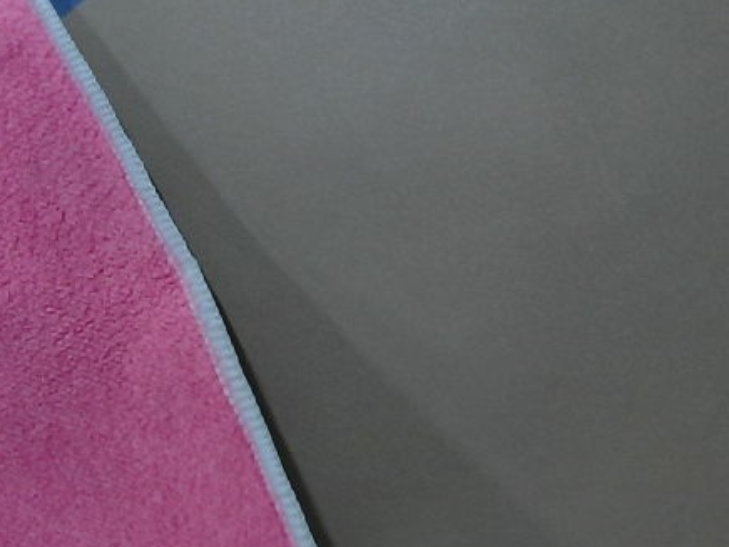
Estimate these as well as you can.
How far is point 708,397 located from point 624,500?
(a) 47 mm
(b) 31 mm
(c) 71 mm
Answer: b
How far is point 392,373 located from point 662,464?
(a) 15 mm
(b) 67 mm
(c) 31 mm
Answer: b
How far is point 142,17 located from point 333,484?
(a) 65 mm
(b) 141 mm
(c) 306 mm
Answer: b
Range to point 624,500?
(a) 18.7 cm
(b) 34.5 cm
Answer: a
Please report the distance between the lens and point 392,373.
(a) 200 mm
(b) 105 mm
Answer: a
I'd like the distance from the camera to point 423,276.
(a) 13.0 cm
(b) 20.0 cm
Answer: b
